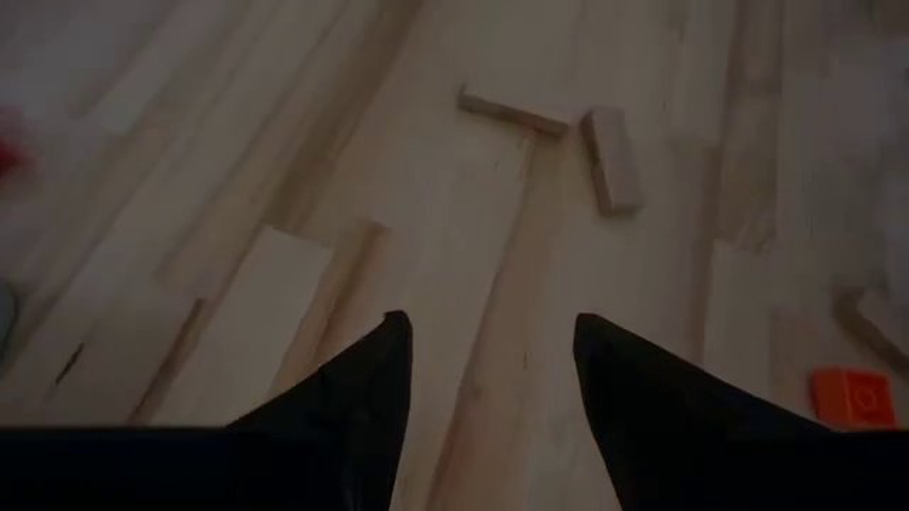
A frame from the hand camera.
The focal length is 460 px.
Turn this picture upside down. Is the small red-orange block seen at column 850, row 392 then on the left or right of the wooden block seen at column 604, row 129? left
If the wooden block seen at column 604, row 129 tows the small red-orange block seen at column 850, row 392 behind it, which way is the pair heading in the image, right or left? left
